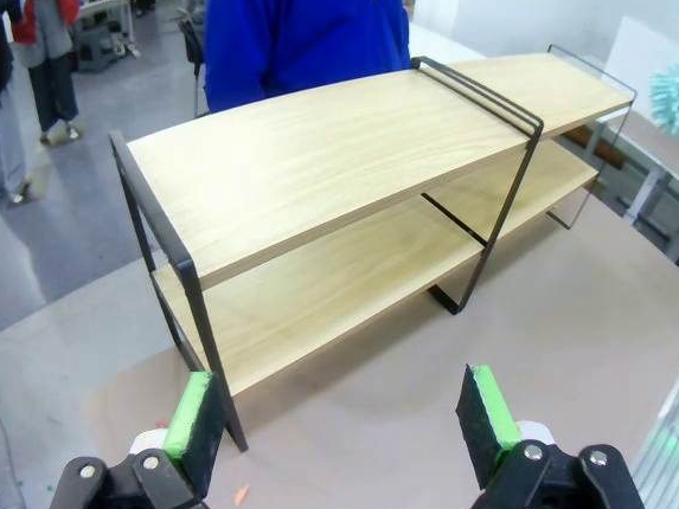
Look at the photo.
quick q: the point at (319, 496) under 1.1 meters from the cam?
yes
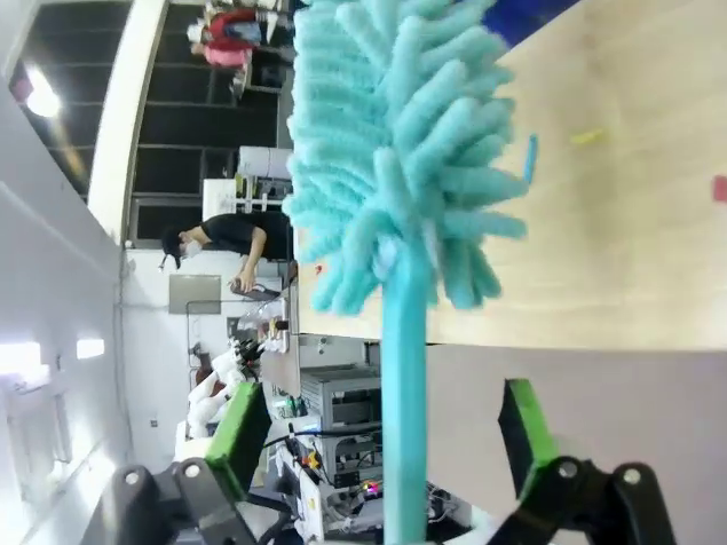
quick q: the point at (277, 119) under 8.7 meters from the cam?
yes
